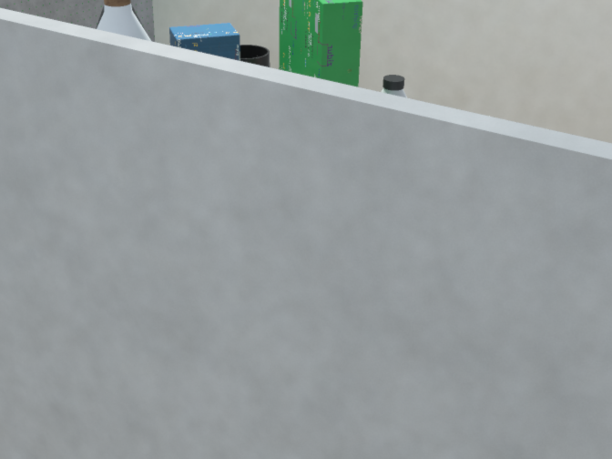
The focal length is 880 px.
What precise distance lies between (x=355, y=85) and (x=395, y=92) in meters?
0.128

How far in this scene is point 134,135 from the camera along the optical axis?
60.2 cm

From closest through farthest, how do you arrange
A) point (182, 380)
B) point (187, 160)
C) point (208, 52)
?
1. point (187, 160)
2. point (182, 380)
3. point (208, 52)

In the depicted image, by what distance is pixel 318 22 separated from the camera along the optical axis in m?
1.096

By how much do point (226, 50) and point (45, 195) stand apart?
690mm

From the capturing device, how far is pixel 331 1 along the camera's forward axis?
1.078 metres

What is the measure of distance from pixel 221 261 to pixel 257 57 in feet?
2.805

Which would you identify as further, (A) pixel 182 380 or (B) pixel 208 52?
(B) pixel 208 52

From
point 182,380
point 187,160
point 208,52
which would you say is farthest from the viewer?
point 208,52

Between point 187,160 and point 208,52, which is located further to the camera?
point 208,52

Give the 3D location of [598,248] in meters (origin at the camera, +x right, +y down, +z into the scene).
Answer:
(0.149, 0.010, 0.455)

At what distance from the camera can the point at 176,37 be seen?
1299mm

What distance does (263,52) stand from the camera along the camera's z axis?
57.41 inches

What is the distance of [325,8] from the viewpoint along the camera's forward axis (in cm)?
107.1

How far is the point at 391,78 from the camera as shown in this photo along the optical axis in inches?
48.97

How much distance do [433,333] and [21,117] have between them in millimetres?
351

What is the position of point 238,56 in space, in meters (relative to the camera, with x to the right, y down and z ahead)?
(-0.103, -0.262, 1.334)

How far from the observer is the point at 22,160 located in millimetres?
681

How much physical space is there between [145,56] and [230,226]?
0.125 meters

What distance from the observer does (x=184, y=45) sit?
1.300 m

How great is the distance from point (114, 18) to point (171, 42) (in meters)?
0.366

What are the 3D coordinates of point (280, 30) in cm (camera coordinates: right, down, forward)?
(-3.6, -28.8, 127.5)
